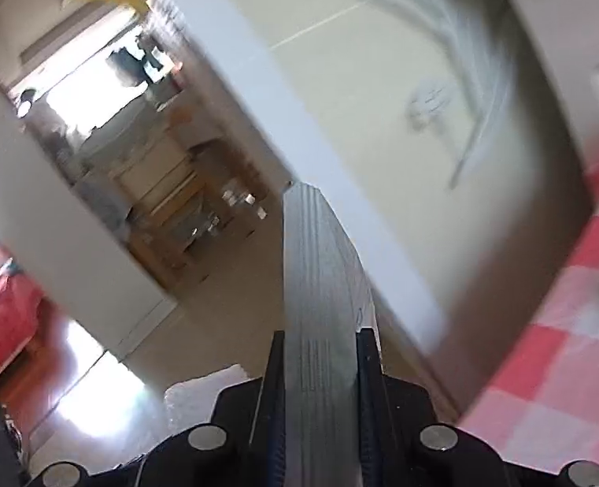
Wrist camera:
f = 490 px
Is it more than 0.32 m from the camera to point (463, 179)? Write 1 for yes and 0 for no. 1
Estimate the extra distance from the camera to point (598, 149) compared with point (588, 317). The gap is 0.227 m.
how far away is point (521, 151) from the camera in this shot About 0.616 m.
